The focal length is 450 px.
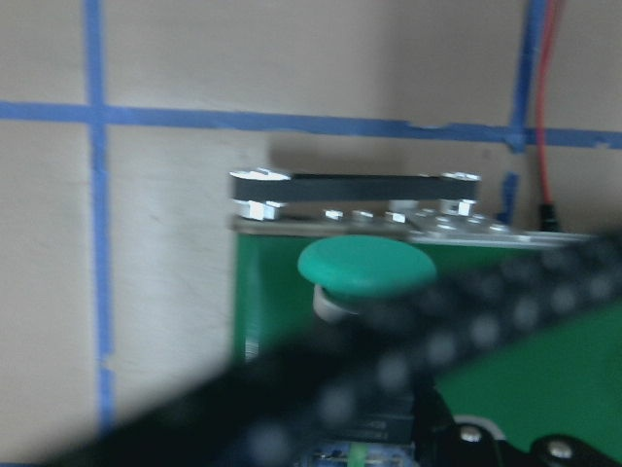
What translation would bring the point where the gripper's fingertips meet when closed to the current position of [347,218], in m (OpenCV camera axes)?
(0.003, -0.065, 0.047)

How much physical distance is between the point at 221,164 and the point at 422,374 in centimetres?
17.9

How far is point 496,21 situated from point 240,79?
5.67 inches

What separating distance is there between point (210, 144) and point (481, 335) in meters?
0.186

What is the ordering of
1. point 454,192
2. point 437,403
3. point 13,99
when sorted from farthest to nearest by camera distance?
1. point 13,99
2. point 454,192
3. point 437,403

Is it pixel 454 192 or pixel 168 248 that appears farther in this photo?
pixel 168 248

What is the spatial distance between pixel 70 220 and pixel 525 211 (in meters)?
0.271

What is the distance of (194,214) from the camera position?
26.7 centimetres

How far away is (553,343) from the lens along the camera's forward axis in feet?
0.697

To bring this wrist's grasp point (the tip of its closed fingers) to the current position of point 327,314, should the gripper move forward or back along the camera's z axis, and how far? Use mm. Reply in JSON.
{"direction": "back", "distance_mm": 25}

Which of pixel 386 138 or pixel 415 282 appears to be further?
pixel 386 138

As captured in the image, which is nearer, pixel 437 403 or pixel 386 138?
pixel 437 403

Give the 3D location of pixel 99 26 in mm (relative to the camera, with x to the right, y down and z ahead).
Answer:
(-115, -112, 241)

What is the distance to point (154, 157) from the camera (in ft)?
0.847

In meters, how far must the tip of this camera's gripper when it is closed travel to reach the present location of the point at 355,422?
0.038

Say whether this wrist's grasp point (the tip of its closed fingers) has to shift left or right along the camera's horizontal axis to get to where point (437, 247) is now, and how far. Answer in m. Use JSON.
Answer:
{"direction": "right", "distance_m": 0.043}

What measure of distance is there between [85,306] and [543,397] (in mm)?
262

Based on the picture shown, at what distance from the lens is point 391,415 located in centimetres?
12.1

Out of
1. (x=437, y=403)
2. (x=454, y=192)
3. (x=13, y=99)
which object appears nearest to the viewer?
(x=437, y=403)

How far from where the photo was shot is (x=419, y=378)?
0.399 feet

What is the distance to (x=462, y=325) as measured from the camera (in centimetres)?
12.5

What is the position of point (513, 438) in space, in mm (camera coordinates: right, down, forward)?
(99, 100, 223)

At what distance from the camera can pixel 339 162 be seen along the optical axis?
0.262m

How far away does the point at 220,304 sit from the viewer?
28.0 centimetres

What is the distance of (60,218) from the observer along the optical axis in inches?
10.41

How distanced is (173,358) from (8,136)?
161 mm

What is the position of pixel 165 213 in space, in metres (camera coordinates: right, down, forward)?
(-0.087, -0.013, 0.266)
